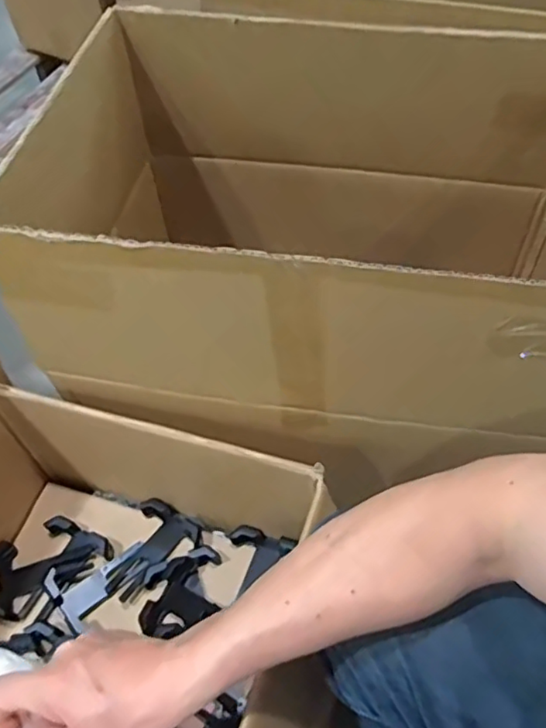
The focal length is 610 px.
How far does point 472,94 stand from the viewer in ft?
2.40

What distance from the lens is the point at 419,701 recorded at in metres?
0.42

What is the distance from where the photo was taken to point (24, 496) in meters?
0.79

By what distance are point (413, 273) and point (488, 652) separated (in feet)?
0.91

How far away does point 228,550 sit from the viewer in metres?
0.74

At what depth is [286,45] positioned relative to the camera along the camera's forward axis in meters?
0.74

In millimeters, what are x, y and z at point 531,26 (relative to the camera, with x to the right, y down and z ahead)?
(286, -371, 683)

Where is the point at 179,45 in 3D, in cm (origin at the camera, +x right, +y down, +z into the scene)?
(-11.1, -37.9, 75.7)

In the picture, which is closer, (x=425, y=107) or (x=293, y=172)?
(x=425, y=107)

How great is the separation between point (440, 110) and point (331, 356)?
0.40 meters

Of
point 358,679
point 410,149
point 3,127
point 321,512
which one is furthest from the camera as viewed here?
point 3,127

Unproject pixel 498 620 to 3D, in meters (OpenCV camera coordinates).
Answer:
(0.157, 0.178, 0.412)

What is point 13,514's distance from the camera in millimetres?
785

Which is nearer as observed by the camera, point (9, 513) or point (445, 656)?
point (445, 656)

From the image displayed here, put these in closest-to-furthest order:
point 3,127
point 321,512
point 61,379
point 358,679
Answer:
point 358,679, point 321,512, point 61,379, point 3,127

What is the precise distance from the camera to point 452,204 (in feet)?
2.80

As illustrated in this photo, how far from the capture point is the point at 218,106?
82.6 centimetres

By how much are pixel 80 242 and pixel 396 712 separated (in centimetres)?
43.8

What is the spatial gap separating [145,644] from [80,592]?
0.35m

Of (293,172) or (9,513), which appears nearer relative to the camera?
(9,513)

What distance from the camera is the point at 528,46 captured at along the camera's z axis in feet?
2.13

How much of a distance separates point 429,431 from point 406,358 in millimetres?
102

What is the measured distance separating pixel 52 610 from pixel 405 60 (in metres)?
0.75
